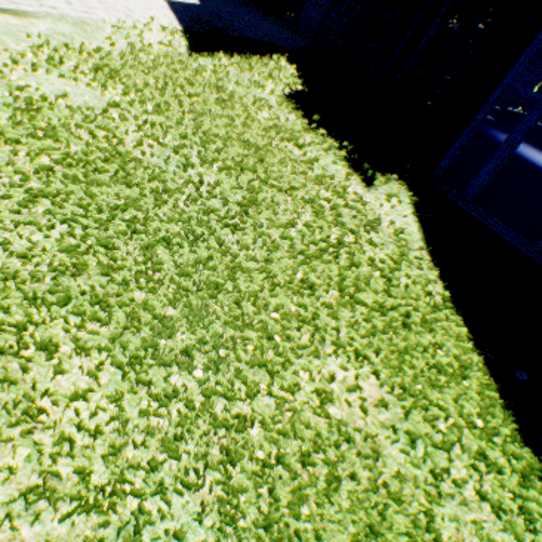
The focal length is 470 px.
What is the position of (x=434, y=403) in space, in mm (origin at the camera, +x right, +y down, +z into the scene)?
(1394, 1134, 4622)

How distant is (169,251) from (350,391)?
2.12 meters

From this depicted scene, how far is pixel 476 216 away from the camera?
7.87 meters

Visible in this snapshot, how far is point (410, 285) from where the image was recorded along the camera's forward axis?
19.8 feet

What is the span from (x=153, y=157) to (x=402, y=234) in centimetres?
354

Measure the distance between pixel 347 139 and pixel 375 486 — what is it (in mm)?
6049

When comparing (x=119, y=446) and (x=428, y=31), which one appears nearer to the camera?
(x=119, y=446)

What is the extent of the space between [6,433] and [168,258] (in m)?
2.15

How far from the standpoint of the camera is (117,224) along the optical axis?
4.64m

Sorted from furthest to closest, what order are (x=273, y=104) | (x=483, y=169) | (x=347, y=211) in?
1. (x=273, y=104)
2. (x=483, y=169)
3. (x=347, y=211)

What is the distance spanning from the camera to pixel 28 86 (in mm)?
5739

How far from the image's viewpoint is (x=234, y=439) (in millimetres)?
3692

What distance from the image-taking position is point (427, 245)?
22.9 ft

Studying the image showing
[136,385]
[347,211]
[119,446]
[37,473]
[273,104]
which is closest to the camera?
[37,473]

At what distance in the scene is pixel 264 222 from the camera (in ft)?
18.9

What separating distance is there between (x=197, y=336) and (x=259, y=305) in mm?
819

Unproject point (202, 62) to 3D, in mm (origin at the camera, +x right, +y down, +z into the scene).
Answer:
(-1452, -4371, 9406)

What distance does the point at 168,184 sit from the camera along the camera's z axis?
560cm

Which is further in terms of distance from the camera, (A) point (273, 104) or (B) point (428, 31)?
(B) point (428, 31)

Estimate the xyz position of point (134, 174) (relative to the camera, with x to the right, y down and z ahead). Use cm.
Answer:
(-165, -117, 542)

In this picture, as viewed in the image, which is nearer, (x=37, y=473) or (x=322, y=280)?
(x=37, y=473)

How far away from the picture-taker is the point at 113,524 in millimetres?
2922

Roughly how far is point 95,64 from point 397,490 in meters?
7.08
